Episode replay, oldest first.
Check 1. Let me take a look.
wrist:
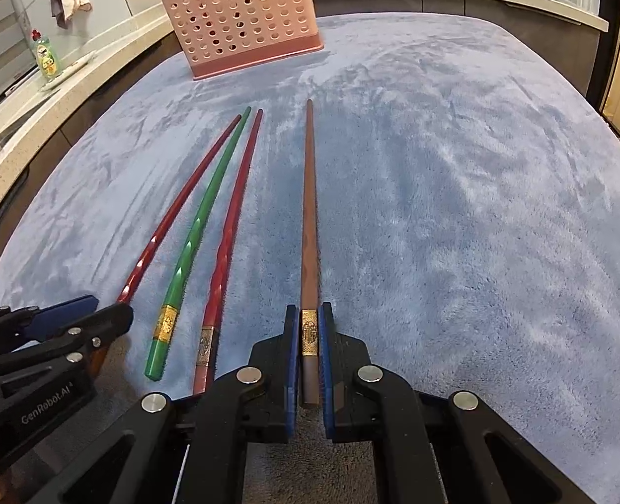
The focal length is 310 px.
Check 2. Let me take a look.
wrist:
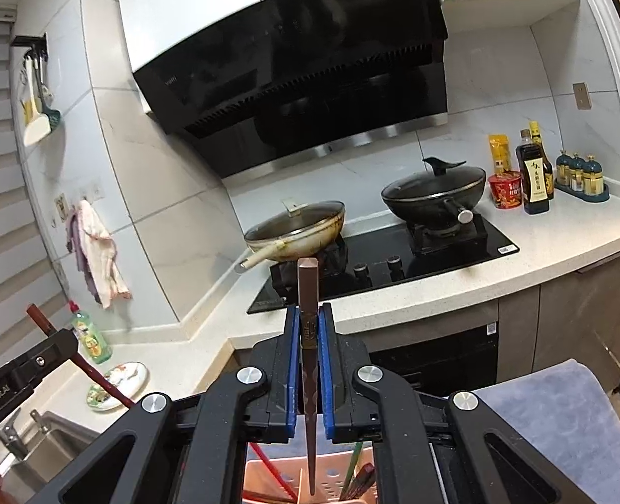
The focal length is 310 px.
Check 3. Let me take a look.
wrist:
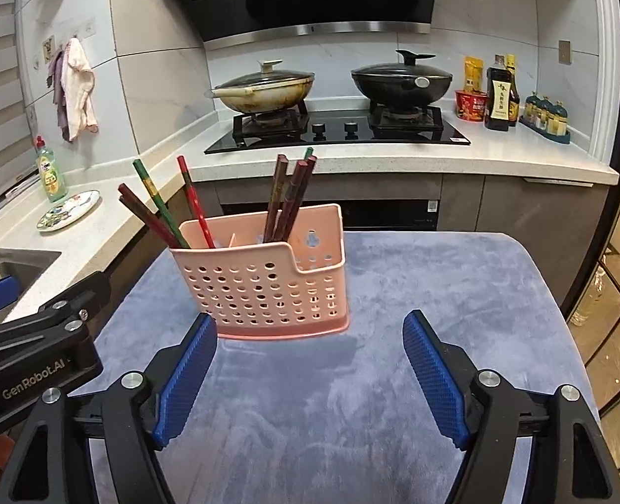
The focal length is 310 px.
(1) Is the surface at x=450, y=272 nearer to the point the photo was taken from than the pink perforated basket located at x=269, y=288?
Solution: No.
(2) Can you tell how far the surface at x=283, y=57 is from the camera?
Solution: About 1.051 metres.
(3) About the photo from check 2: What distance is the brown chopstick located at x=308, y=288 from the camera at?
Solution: About 0.117 metres.
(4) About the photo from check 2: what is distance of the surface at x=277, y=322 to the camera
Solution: About 0.756 metres.
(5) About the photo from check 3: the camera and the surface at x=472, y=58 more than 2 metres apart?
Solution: No.
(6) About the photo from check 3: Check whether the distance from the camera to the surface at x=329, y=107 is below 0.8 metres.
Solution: No.
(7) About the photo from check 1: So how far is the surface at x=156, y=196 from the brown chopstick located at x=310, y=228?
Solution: About 0.134 metres.
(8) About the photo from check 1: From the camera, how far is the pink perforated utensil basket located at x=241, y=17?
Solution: About 0.284 metres.
